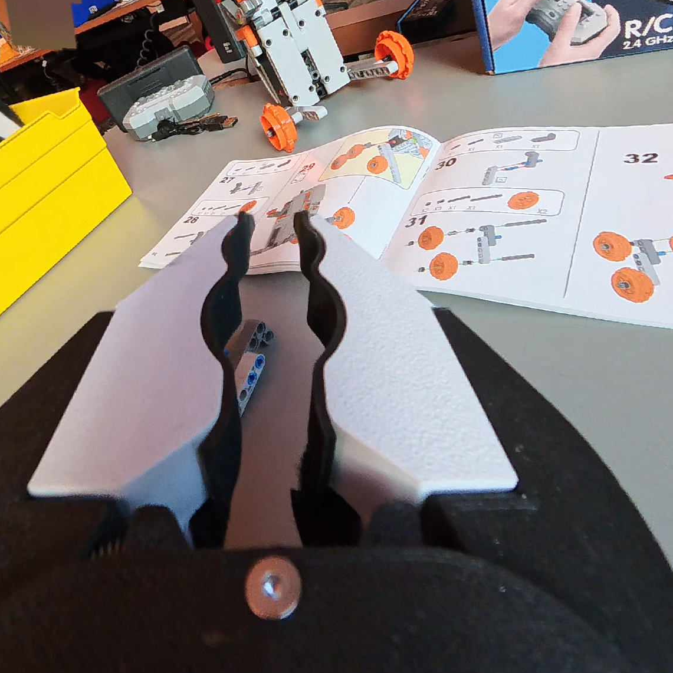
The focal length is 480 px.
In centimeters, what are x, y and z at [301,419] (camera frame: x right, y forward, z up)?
(-1.6, 20.1, -3.0)

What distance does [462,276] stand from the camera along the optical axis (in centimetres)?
21.2

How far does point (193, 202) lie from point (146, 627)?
35.4cm

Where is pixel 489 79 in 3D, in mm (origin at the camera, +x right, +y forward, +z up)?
(107, 322, 183)

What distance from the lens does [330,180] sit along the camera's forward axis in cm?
27.9

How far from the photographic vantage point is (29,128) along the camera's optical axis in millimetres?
316

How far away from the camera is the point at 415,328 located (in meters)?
0.093

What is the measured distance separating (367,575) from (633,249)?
0.622ft

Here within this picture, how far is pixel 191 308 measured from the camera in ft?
0.305

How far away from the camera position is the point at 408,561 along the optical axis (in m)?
0.059

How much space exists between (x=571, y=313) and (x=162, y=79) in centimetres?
53.7

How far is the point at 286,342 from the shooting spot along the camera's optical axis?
230mm

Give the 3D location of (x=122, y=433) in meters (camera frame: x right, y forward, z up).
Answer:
(-0.032, 0.071, -0.014)

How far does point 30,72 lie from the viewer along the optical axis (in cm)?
275.0

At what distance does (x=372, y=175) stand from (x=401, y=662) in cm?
24.9

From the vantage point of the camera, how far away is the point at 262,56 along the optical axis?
356 millimetres

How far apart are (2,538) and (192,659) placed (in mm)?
29
